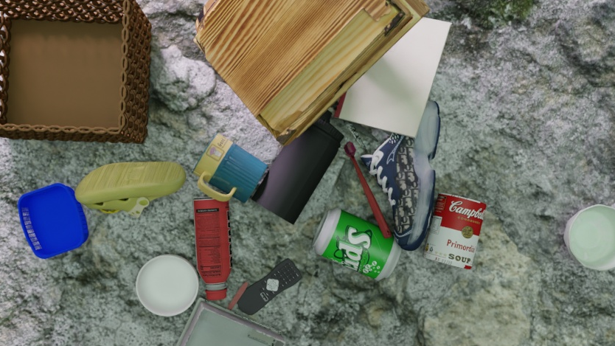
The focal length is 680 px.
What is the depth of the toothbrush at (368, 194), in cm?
117.4
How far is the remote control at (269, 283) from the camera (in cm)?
119.7
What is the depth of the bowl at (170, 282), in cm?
116.5
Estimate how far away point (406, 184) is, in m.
1.117
